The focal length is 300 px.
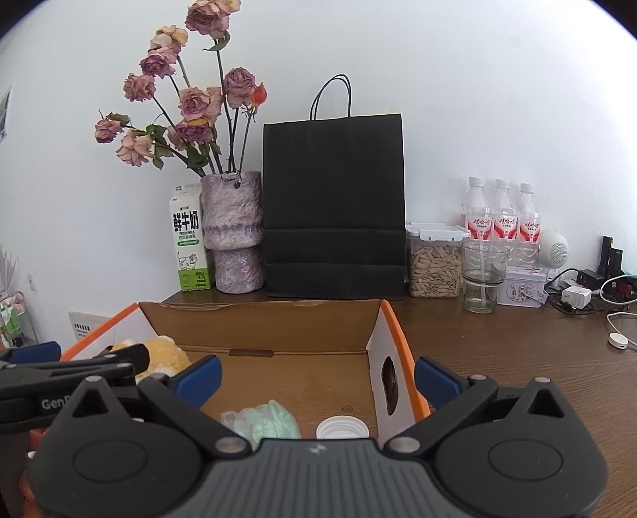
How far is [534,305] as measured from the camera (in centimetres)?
44.2

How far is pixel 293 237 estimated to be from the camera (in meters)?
0.53

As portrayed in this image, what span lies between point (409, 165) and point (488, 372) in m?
0.42

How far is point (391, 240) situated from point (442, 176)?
7.90 inches

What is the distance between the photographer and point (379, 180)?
46.2 centimetres

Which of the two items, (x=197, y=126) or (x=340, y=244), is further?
(x=340, y=244)

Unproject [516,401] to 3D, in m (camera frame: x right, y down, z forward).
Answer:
(0.060, 0.035, 0.071)

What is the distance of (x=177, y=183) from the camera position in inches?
25.56

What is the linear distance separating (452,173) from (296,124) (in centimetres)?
32.2

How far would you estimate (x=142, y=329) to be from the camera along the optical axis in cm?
34.5

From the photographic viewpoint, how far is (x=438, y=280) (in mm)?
506

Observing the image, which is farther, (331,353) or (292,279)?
(292,279)

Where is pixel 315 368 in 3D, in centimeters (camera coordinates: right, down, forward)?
(-0.5, 9.3, 33.1)

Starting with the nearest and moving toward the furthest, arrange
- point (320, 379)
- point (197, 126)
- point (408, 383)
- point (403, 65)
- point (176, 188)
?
point (408, 383) → point (320, 379) → point (197, 126) → point (403, 65) → point (176, 188)

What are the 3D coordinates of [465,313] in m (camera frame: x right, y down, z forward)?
(0.243, 0.043, 0.449)

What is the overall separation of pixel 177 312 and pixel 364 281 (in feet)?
1.04

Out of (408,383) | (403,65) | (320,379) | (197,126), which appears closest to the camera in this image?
(408,383)

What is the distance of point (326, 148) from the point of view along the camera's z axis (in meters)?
0.47

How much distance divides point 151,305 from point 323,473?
38.2 cm

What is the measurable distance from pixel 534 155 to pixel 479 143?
14.1 cm

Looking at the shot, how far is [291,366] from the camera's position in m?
0.34

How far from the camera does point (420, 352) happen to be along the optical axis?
1.164ft

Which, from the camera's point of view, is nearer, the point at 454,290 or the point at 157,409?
the point at 157,409
